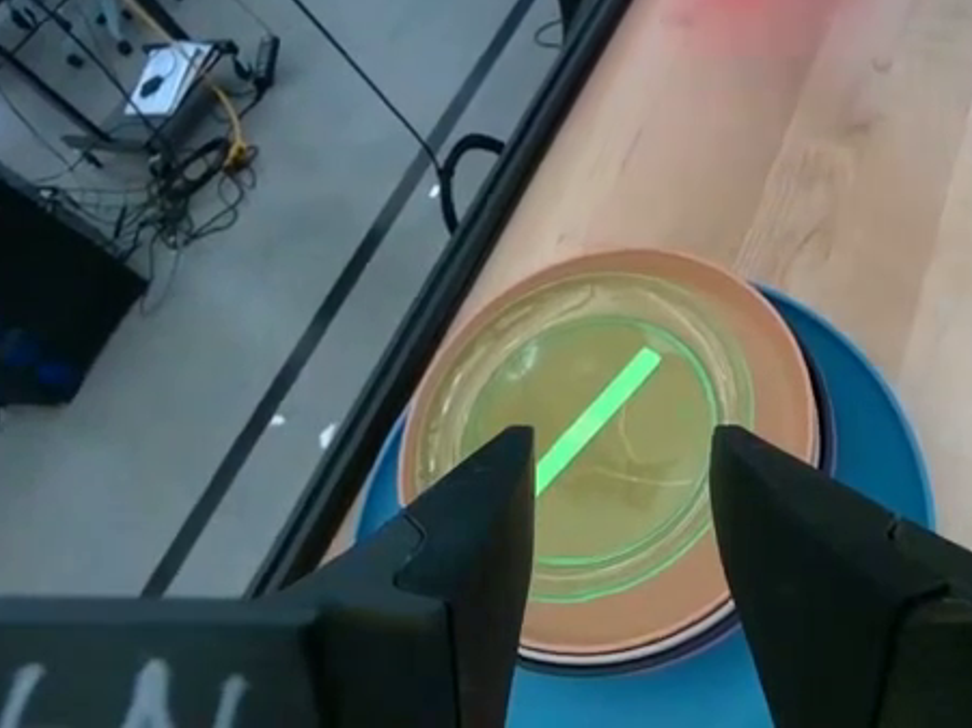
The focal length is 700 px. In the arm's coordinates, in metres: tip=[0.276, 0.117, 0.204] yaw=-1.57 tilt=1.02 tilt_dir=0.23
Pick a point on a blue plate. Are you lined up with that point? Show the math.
Blue plate: at (701, 692)
Going straight down, the gripper lands at: (779, 695)
Error right in the image ≈ -0.028 m
Error up in the image ≈ 0.001 m
Image right, in the arm's axes = (cos(yaw), sin(yaw)) = (cos(-1.57), sin(-1.57)) = (0.001, -1.000)
Image up, in the arm's axes = (-sin(yaw), cos(yaw)) = (1.000, 0.001)
Move = error right · image right + error up · image up = -0.028 · (0.001, -1.000) + 0.001 · (1.000, 0.001) = (0.001, 0.028) m
Target = tip + move = (0.276, 0.117) + (0.001, 0.028) = (0.277, 0.145) m
Length of the move = √(0.001² + 0.028²) = 0.028 m
Lined up (within 0.02 m)? 0.028 ≥ 0.02, so no
